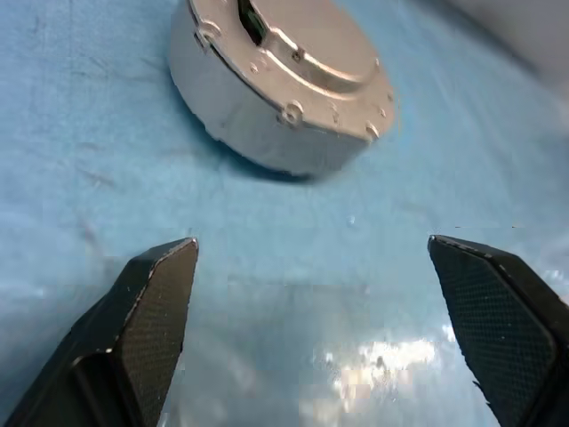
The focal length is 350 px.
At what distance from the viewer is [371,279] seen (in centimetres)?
15.1

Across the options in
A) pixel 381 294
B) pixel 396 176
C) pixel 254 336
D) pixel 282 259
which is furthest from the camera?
pixel 396 176

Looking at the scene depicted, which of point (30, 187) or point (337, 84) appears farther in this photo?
point (337, 84)

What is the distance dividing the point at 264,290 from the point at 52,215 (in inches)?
2.65

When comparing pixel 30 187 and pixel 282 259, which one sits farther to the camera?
pixel 282 259

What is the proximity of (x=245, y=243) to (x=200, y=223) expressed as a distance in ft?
0.058

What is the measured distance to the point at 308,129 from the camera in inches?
4.80

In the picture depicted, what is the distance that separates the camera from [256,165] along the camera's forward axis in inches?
5.66

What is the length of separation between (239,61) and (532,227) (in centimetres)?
26.6

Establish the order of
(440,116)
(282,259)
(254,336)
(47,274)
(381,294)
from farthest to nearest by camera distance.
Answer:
(440,116) → (381,294) → (282,259) → (254,336) → (47,274)

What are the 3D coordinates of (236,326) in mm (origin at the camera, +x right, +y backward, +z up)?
(-16, -108, -34)

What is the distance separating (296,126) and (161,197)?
0.168 ft

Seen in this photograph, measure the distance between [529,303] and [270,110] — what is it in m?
0.089

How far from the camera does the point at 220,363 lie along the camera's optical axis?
0.101 metres

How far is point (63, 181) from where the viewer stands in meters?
0.102

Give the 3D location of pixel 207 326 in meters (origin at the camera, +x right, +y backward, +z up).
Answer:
(-0.023, -0.104, -0.032)

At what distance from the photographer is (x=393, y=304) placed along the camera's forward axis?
0.153 meters

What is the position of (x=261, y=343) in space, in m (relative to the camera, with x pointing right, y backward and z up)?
(-0.008, -0.110, -0.040)

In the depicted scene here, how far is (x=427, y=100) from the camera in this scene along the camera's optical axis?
271 mm

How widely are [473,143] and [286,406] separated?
10.24 inches

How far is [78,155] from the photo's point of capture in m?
0.108

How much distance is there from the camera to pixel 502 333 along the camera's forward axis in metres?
0.071

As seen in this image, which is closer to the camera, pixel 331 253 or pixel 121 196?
pixel 121 196
